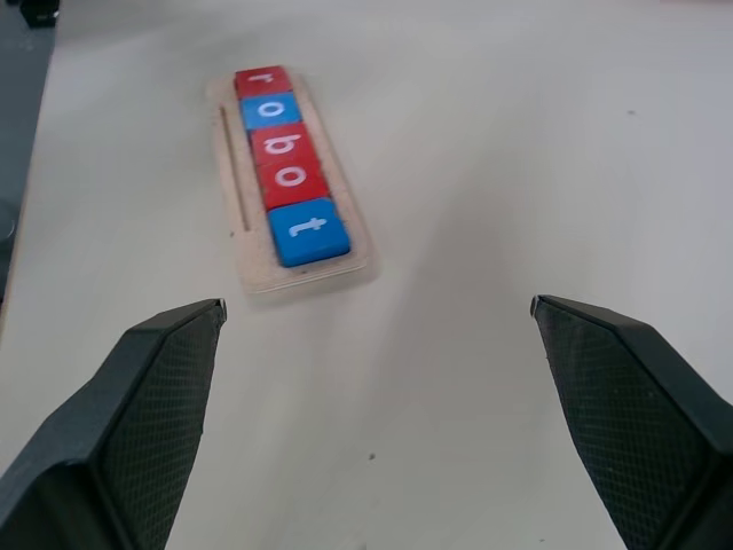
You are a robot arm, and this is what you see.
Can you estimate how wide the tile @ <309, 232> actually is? 3.3 cm
